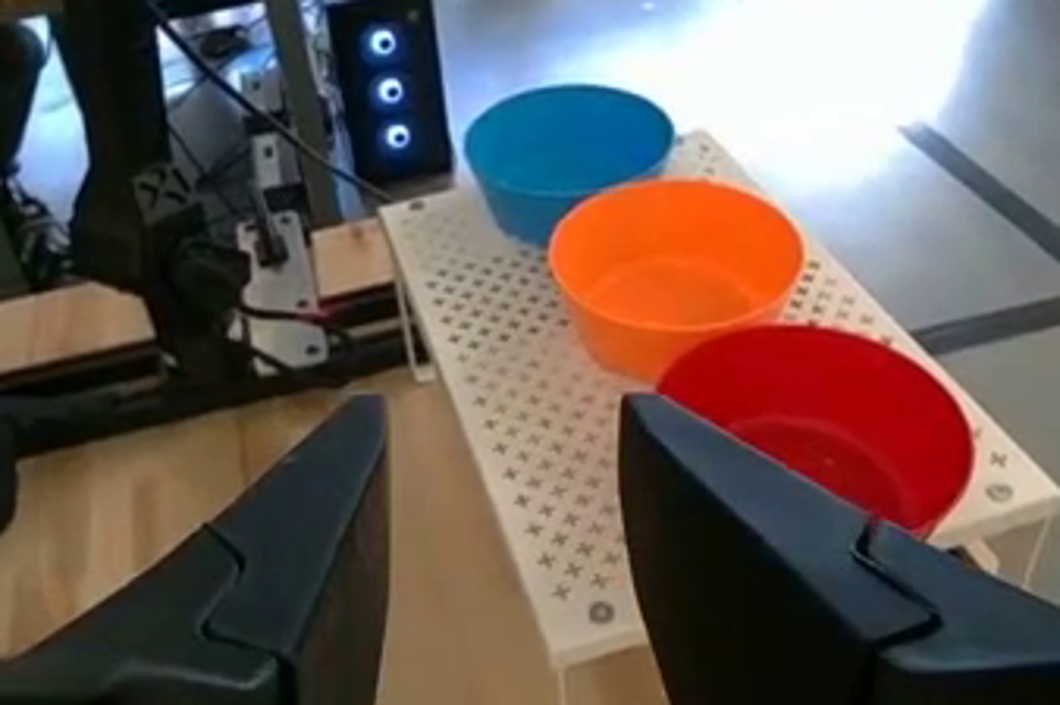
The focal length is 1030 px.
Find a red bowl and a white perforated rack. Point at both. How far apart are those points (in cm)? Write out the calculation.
Red bowl: pixel (816, 393), depth: about 43.4 cm
White perforated rack: pixel (537, 396), depth: about 48.5 cm
Difference across the image: about 11.4 cm
Depth difference = 48.5 - 43.4 = 5.1 cm
Total distance = sqrt(difference across the image^2 + depth difference^2) = sqrt(11.4^2 + 5.1^2) = 12.5 cm
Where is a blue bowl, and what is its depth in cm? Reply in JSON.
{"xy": [566, 142], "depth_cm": 61.6}
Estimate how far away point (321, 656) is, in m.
0.066
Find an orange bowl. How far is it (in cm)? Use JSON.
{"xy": [675, 252], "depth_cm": 52.3}
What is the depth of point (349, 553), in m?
0.075
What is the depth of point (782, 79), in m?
2.669
